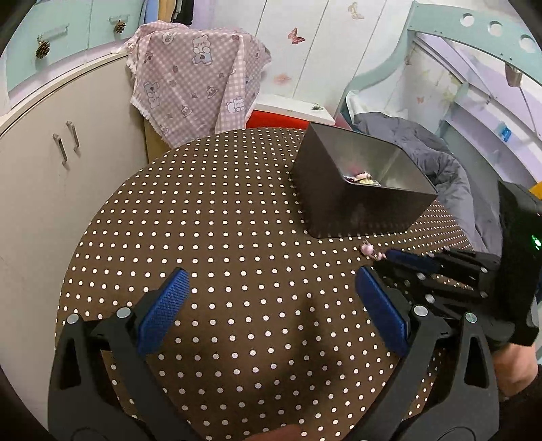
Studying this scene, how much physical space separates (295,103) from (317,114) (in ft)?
0.644

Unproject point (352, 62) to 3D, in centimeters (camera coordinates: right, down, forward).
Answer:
(60.0, -110.0, 119.9)

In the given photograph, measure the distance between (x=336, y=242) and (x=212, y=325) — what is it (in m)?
0.129

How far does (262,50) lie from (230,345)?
1.333 m

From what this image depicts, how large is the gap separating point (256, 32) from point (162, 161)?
56.47 inches

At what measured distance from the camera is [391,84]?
4.203 feet

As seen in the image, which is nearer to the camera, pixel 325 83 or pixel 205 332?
pixel 205 332

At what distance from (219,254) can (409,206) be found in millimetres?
181

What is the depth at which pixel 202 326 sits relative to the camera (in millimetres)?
113

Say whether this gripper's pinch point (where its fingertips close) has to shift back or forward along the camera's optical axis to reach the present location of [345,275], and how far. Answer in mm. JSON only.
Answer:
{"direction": "forward", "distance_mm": 35}

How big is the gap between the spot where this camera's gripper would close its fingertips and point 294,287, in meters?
0.033

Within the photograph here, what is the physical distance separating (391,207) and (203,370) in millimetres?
193

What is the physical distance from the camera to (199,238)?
0.512 ft

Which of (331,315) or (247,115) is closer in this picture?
(331,315)

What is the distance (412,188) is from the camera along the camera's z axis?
21.4 centimetres

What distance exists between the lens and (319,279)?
15.7 cm

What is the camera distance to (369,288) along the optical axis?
0.089 metres

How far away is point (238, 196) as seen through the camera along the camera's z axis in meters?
0.196

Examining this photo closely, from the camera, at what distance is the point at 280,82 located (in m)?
1.350

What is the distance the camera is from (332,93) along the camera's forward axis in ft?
4.625

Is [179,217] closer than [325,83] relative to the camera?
Yes

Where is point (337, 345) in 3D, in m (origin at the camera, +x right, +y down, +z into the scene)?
(0.047, 0.097, 0.122)

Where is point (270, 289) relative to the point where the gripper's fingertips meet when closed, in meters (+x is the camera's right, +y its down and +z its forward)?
(-0.001, 0.022, 0.013)

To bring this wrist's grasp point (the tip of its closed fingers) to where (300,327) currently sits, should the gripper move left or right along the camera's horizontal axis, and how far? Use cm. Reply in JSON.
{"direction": "right", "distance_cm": 2.0}

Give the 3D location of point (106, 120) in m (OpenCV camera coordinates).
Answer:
(-0.607, -0.328, 0.535)

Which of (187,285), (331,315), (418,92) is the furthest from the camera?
(418,92)

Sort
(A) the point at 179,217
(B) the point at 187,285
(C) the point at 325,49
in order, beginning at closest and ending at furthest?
1. (B) the point at 187,285
2. (A) the point at 179,217
3. (C) the point at 325,49
